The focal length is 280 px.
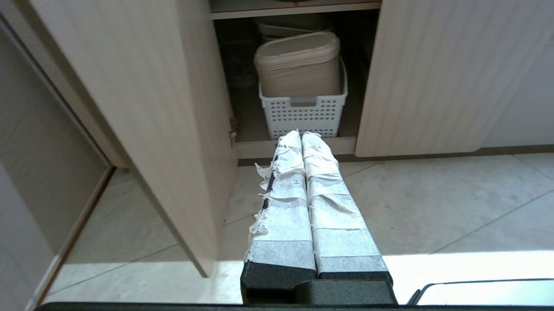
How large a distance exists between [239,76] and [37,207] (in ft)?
2.799

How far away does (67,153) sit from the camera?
0.808 meters

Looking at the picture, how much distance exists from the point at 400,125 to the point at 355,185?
23.1 centimetres

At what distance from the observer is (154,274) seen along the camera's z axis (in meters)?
0.739

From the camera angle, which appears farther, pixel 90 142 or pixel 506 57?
pixel 90 142

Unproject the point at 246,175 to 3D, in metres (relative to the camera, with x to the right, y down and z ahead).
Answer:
(-0.109, 0.052, 0.971)

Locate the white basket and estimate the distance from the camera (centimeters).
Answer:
[302, 114], 85.1 centimeters

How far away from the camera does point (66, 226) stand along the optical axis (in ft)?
2.584

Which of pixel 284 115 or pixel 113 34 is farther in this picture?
pixel 284 115

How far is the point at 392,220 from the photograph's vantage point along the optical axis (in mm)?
812

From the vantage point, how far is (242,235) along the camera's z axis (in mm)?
818

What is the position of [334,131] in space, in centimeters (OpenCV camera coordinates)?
(18.4, -9.3, 90.2)

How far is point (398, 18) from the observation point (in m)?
0.612

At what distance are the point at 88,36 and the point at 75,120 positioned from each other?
685 mm

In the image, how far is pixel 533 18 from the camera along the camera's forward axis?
1.985 feet

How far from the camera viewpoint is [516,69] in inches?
27.28

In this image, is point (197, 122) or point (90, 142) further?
point (90, 142)

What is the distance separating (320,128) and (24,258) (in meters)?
0.845
